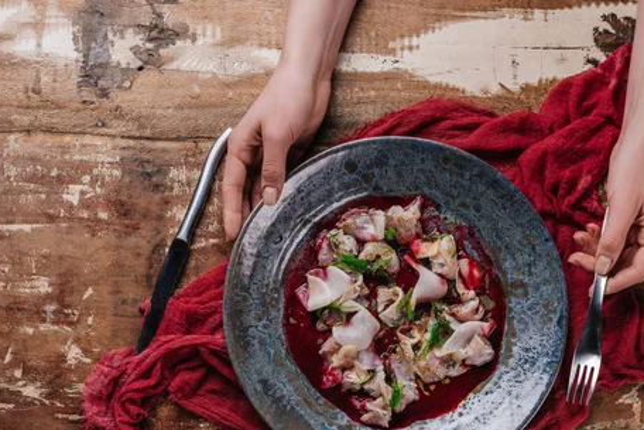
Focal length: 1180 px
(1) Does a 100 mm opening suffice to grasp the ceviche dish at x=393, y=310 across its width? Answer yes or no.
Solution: no
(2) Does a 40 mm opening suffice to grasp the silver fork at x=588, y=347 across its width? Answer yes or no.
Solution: yes
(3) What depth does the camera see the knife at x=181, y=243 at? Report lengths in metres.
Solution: approx. 1.016 m
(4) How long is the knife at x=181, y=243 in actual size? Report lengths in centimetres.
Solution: approx. 20.7 cm
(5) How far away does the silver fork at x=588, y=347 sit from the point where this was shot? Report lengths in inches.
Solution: approx. 39.0 in
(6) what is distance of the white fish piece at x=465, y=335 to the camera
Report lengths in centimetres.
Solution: approx. 100.3 cm
